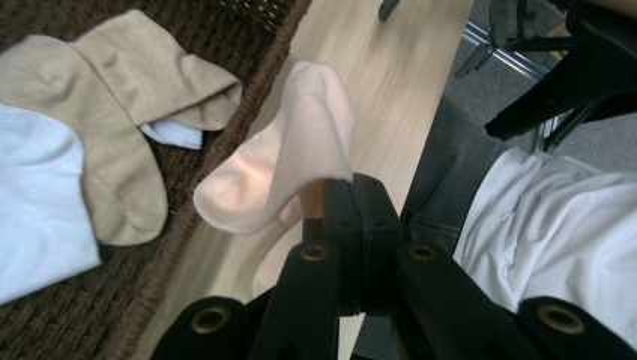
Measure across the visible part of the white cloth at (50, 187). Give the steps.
Actual size ≈ 11.7 cm
Edge pixels: (50, 117), (50, 284)
Size in the image = 284 - 117 = 167 px
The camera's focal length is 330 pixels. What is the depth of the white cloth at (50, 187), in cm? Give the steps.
Depth = focal length × actual size / size in the image = 330 × 11.7 / 167 = 23.1 cm
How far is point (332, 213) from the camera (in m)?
0.09
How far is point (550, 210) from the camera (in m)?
0.35
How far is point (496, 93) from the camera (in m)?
1.14
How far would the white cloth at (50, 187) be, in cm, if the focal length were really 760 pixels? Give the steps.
Depth = focal length × actual size / size in the image = 760 × 11.7 / 167 = 53.2 cm
